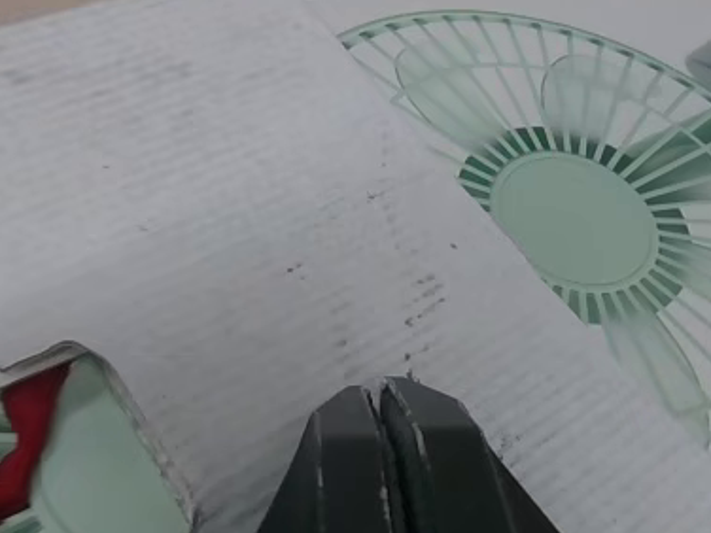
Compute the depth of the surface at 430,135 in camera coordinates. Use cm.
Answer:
13.5 cm.
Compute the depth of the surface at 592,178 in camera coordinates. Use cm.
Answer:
13.7 cm.
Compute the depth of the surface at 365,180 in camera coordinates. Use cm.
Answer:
12.3 cm.
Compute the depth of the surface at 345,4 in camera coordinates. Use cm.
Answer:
15.3 cm.
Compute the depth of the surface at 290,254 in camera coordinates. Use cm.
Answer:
11.1 cm.
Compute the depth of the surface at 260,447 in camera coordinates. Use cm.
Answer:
9.3 cm.
